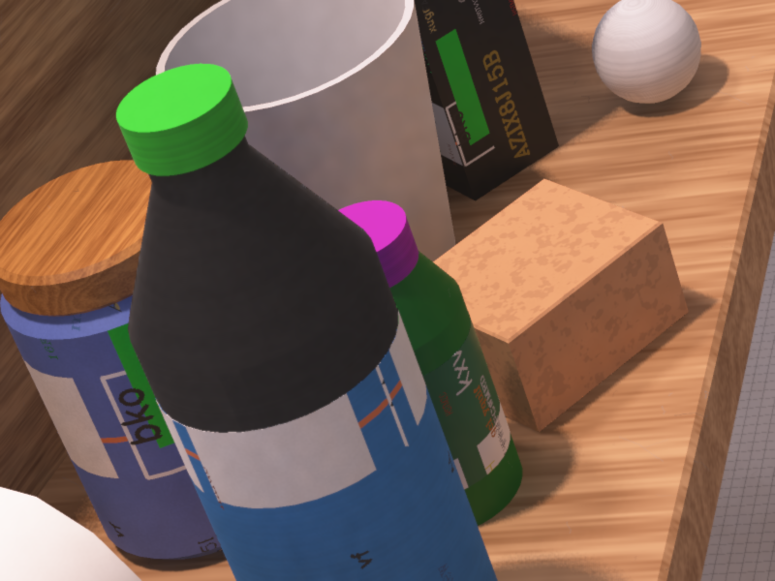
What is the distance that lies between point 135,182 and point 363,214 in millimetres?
75

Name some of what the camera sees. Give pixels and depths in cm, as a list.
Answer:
- ball (646,49): 92.2 cm
- box (563,295): 80.0 cm

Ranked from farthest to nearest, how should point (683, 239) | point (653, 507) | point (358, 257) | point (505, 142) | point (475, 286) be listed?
point (505, 142)
point (683, 239)
point (475, 286)
point (653, 507)
point (358, 257)

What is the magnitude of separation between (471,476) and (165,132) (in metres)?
0.195

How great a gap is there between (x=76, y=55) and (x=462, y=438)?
0.211m

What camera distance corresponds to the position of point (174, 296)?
0.641 meters

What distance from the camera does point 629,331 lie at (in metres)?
0.822

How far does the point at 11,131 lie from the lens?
33.36 inches

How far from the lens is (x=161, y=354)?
64.8cm

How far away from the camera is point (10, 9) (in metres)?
0.846

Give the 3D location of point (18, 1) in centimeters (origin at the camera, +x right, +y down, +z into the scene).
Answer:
(-12.2, -9.6, 85.0)

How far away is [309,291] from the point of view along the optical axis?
640 mm

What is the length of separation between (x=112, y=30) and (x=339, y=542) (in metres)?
0.287

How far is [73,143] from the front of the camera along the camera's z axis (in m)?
0.877

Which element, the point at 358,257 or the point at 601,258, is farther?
the point at 601,258

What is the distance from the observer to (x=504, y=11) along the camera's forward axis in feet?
2.978

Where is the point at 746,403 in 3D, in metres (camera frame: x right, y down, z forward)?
(0.324, 0.102, 2.318)

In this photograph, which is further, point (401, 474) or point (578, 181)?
point (578, 181)
